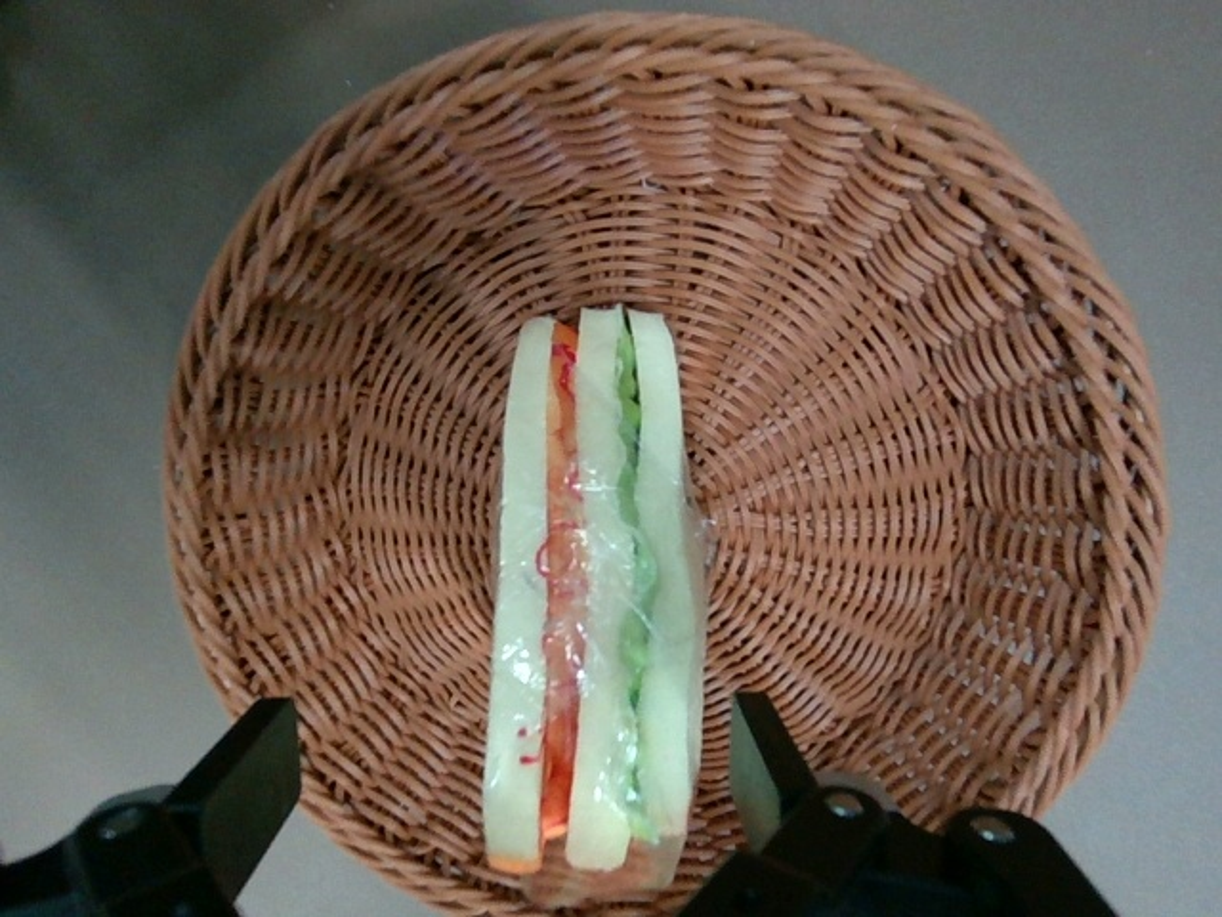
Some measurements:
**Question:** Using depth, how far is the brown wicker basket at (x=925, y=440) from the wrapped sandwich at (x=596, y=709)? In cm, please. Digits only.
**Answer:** 14.3

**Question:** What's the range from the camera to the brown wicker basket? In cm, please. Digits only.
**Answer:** 23.9

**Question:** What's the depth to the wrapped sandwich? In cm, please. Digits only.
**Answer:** 16.4

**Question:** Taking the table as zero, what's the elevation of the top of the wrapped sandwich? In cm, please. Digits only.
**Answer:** 12.9

